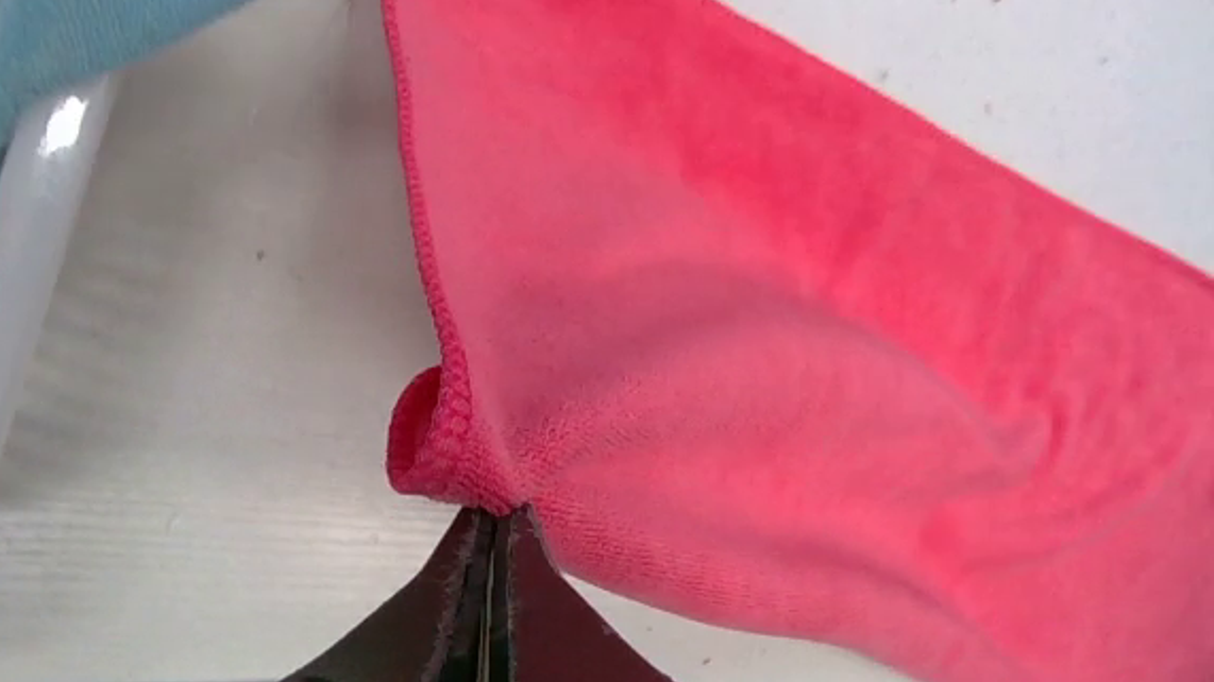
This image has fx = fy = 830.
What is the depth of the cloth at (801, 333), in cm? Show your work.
Actual size: about 22.4 cm
Endpoints: (670, 609), (907, 112)
Size in the image = sqrt((907 - 670)^2 + (609 - 112)^2) = 551 px
Depth = focal length * actual size / size in the image = 830 * 22.4 / 551 = 33.7 cm
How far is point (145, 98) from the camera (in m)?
0.251
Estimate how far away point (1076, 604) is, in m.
0.413
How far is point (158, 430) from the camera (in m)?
0.265
